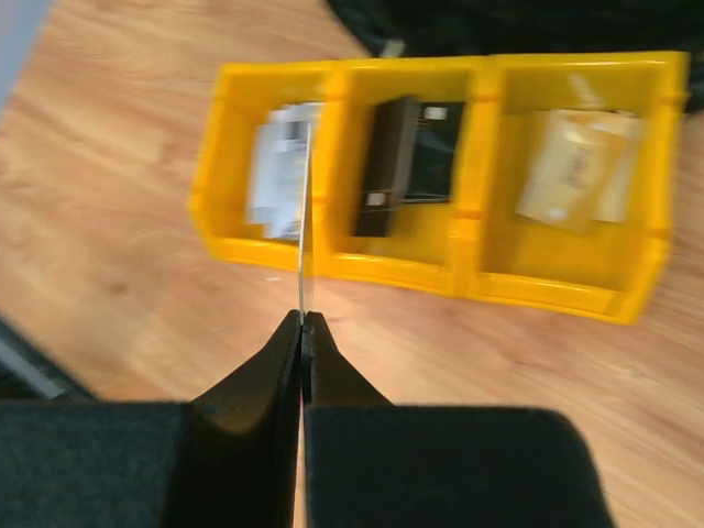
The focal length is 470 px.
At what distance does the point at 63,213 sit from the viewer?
0.575 metres

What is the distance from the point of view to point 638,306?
0.328 meters

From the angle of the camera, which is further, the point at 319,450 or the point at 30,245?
the point at 30,245

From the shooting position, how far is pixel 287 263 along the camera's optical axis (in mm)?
428

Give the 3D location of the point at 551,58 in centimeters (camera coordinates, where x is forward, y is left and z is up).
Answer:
(33.9, -14.0, 14.5)

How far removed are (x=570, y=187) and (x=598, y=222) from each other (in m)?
0.035

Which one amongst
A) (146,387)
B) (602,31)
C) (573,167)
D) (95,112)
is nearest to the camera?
(602,31)

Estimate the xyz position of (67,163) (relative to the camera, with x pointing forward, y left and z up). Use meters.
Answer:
(0.587, 0.368, 0.130)

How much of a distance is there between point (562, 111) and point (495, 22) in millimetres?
101

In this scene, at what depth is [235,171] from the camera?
453mm

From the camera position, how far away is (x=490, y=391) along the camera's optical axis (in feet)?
1.285

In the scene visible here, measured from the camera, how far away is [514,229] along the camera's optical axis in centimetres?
40.0

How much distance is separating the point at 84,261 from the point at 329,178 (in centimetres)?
35.5

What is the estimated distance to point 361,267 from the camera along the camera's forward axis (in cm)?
39.8

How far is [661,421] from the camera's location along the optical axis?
353 mm

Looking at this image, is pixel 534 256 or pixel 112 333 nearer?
pixel 534 256

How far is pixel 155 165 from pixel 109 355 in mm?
224
